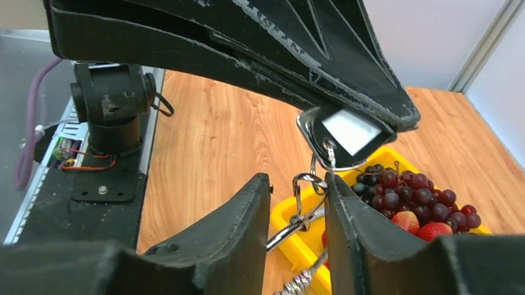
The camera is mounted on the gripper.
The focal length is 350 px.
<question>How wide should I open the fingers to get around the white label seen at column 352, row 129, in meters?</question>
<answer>It's about 0.014 m across.</answer>
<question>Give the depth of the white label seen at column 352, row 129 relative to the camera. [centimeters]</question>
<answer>The depth is 11.6 cm.</answer>
